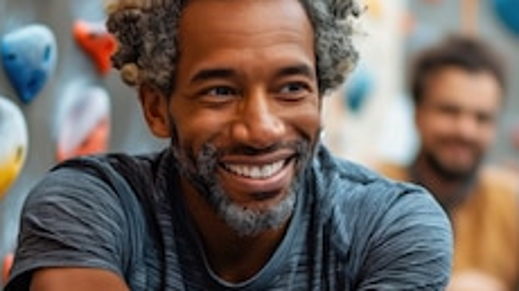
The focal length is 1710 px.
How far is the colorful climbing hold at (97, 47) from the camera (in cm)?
227.5
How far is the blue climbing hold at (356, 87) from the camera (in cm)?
367.0
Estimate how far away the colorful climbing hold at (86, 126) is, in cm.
226.8
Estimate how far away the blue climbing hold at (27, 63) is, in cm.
210.0
